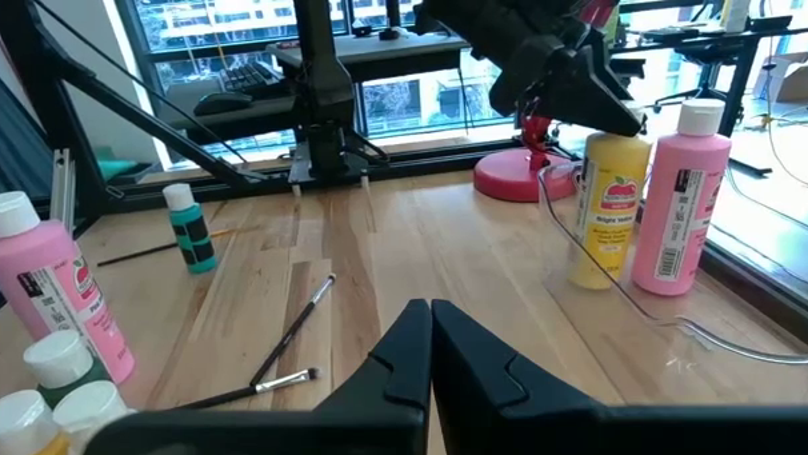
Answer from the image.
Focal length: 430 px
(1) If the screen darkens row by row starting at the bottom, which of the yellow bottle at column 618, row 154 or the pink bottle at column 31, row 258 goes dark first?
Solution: the pink bottle
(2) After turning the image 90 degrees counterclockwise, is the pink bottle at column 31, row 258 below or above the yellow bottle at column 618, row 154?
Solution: below
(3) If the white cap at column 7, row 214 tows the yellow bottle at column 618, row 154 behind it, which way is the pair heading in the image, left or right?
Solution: left
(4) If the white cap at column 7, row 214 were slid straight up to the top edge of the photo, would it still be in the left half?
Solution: yes
